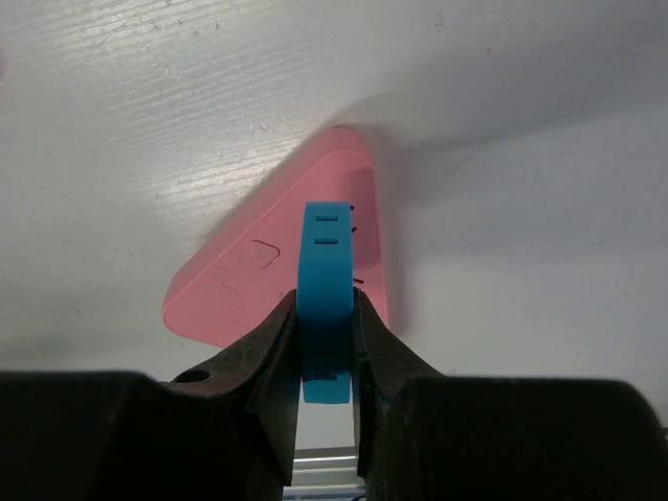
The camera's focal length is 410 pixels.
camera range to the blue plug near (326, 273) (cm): 11.9
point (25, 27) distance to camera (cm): 18.3
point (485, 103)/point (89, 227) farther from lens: point (89, 227)
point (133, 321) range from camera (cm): 28.4
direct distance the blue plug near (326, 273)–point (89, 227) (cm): 19.2
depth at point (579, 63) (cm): 17.1
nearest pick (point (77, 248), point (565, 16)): point (565, 16)
